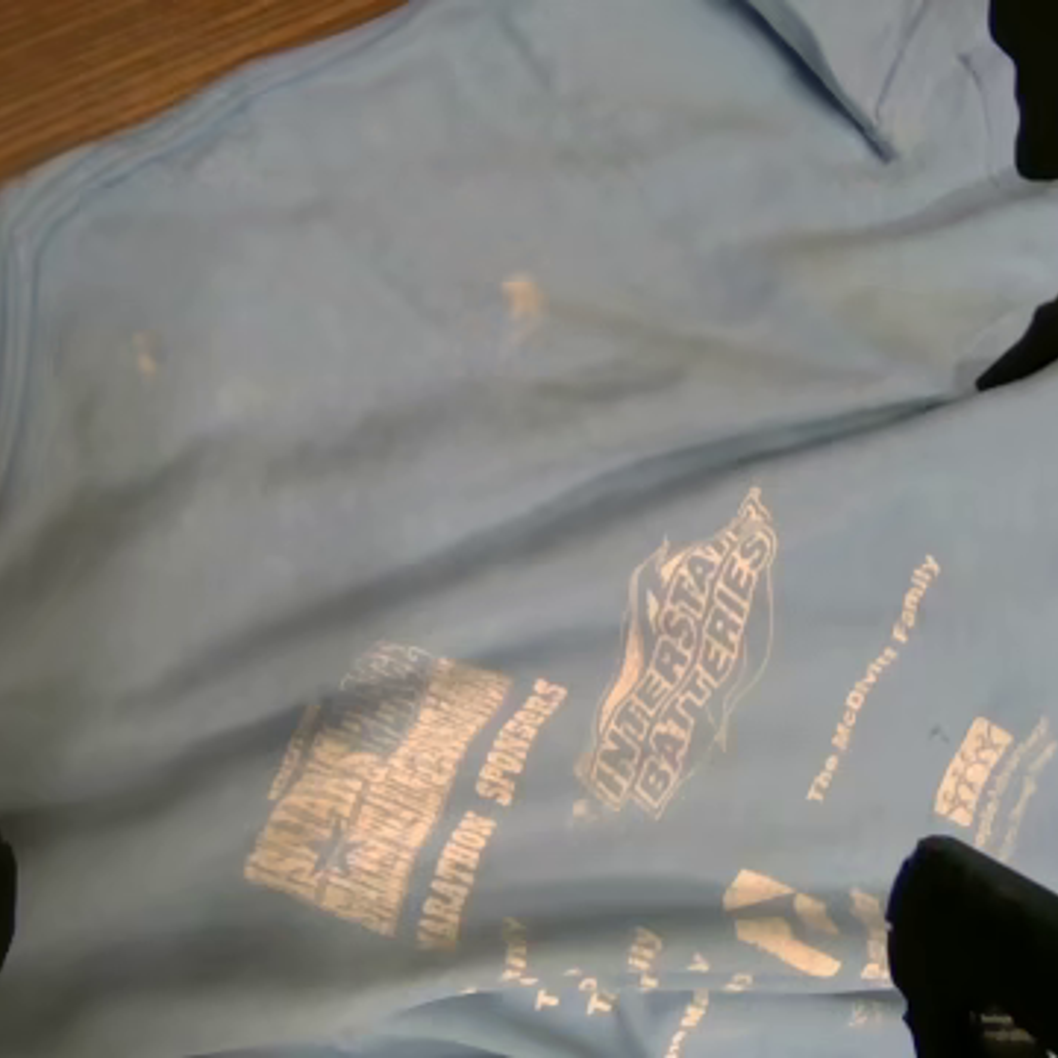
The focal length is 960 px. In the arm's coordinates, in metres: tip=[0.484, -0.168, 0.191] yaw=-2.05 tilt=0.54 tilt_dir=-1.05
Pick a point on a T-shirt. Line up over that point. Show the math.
T-shirt: at (486, 592)
Where the gripper would land: (250, 637)
Offset right in the picture ≈ 0.073 m
Offset up in the picture ≈ 0.013 m
Picture right, in the arm's axes = (cos(yaw), sin(yaw)) = (cos(-2.05), sin(-2.05)) = (-0.461, -0.887)
Picture up, in the arm's axes = (-sin(yaw), cos(yaw)) = (0.887, -0.461)
Move = offset right * picture right + offset up * picture up = 0.073 * (-0.461, -0.887) + 0.013 * (0.887, -0.461) = (-0.022, -0.071) m
Goal = tip + move = (0.484, -0.168) + (-0.022, -0.071) = (0.462, -0.239) m
Distance to move = sqrt((-0.022)^2 + (-0.071)^2) = 0.074 m
Lined up before the move (within 0.02 m)? 0.074 >= 0.02, so no
